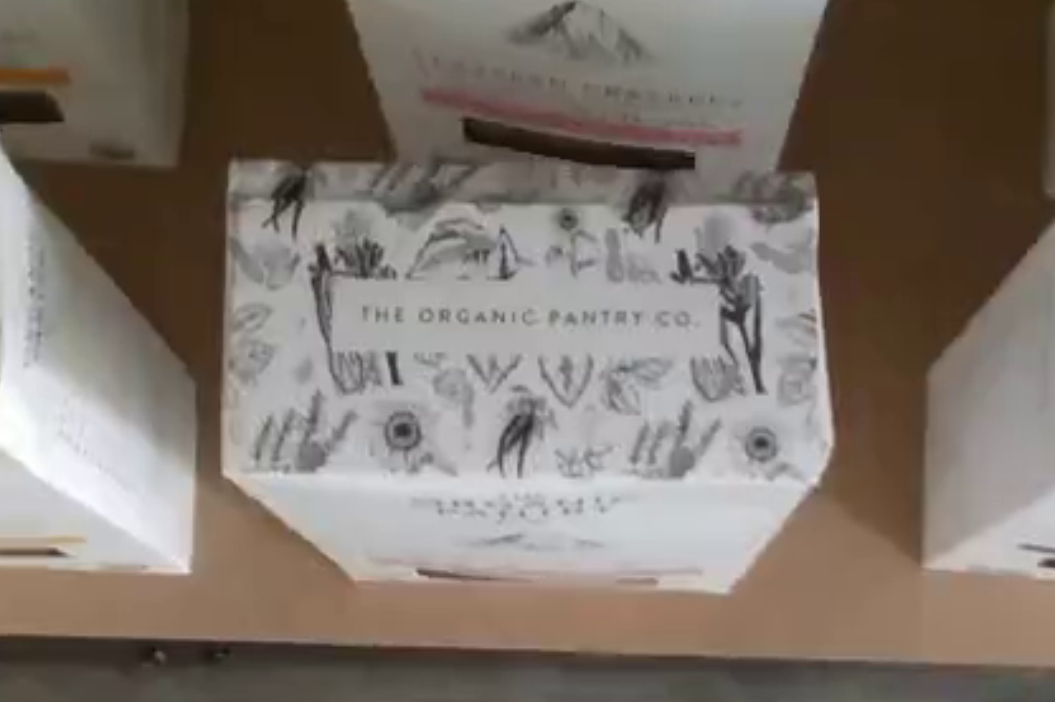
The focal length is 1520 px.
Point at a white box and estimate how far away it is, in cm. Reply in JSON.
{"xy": [511, 373], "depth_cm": 30.2}
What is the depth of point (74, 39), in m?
0.417
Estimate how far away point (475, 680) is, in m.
0.548
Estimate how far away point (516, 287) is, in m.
0.303
